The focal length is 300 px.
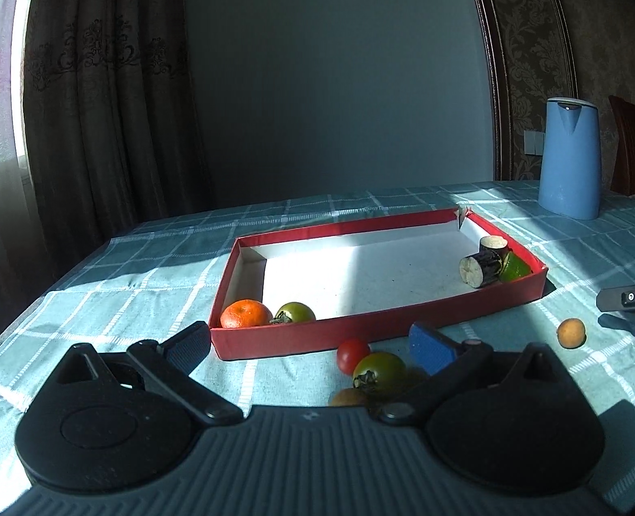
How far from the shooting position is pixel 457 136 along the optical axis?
3.371ft

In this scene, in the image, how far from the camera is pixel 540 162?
0.862m

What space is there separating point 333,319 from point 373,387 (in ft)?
0.206

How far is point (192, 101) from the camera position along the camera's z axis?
114.9 cm

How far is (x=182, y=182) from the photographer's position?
114.9cm

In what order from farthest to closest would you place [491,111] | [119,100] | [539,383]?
[491,111] > [119,100] > [539,383]

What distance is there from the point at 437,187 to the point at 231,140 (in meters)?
0.941

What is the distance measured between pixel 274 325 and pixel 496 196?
1.894ft

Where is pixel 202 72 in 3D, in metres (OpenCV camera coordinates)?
(-0.520, -0.841, 1.110)

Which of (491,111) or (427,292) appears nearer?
(427,292)

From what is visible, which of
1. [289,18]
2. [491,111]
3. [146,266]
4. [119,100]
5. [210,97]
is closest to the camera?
[146,266]

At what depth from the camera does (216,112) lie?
1185 mm

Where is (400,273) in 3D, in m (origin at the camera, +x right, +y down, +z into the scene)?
(0.091, 0.017, 0.325)

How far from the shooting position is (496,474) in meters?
0.036

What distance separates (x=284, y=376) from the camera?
0.210 metres

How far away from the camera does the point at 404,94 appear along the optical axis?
101.7 cm

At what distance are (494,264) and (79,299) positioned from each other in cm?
52.2

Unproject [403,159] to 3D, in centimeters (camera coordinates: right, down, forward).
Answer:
(34.4, -39.1, 113.3)

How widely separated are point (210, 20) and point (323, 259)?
1.339 meters

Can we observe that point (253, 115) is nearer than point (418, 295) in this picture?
No

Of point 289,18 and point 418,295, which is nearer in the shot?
point 418,295

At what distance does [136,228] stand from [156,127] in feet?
2.044

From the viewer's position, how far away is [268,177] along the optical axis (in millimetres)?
1273
